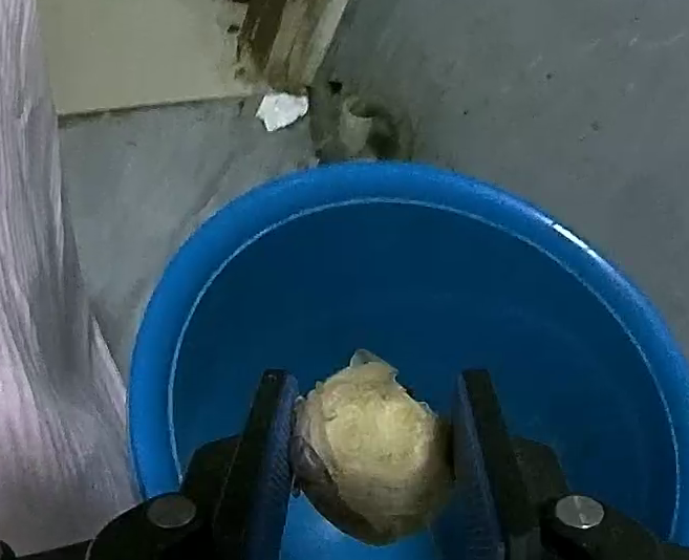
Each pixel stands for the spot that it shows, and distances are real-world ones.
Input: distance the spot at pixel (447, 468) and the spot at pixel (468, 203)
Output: Around 237 millimetres.
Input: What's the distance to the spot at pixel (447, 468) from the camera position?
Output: It's about 116 millimetres away.
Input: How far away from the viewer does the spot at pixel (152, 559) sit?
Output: It's about 70 millimetres away.
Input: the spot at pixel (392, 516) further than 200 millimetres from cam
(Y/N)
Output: N
